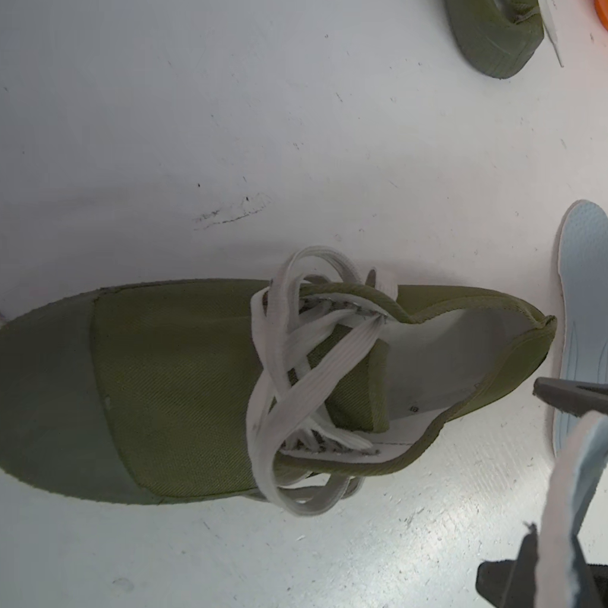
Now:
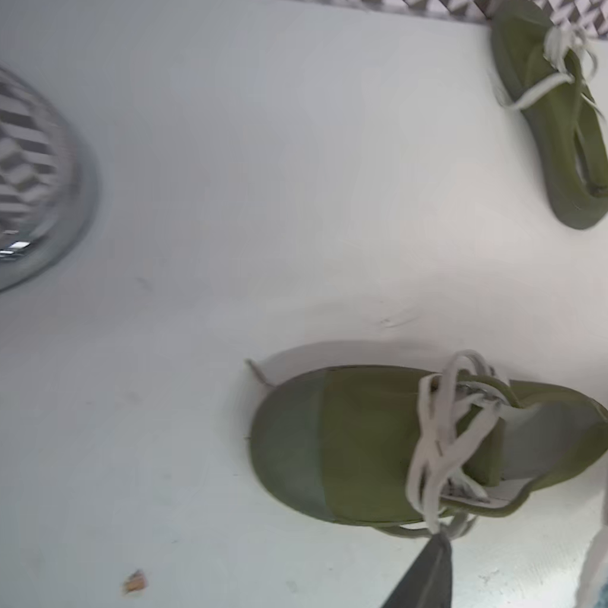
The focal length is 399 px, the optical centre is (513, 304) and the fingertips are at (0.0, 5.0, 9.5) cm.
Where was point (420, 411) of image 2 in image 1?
[256, 341]
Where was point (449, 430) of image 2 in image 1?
[287, 365]
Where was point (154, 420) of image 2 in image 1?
out of view
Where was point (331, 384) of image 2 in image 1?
[101, 315]
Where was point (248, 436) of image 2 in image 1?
out of view
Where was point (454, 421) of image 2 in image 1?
[300, 352]
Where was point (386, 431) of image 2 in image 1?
[212, 374]
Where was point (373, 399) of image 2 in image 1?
[181, 331]
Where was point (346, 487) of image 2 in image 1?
[161, 458]
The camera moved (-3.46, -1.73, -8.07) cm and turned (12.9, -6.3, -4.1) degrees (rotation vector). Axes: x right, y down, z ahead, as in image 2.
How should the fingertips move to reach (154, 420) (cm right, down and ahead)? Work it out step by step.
Same point in image 1: out of view, so can't triangulate
Depth by eye ≈ 22.8 cm
Right of the camera ≈ -20.7 cm
Down from the camera ≈ 6.2 cm
Offset = (right, down, depth) - fingertips = (-20.7, 6.2, 22.8) - (0.0, 5.0, 9.5) = (-20.7, 1.2, 13.3) cm
Between the fingers? no
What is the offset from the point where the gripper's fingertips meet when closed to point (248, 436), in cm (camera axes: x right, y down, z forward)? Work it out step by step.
Same point in image 1: out of view, so can't triangulate
Depth by eye ≈ 24.8 cm
Right of the camera ≈ -16.6 cm
Down from the camera ≈ 7.7 cm
Offset = (right, down, depth) - fingertips = (-16.6, 7.7, 24.8) - (0.0, 5.0, 9.5) = (-16.6, 2.7, 15.3) cm
Between the fingers? no
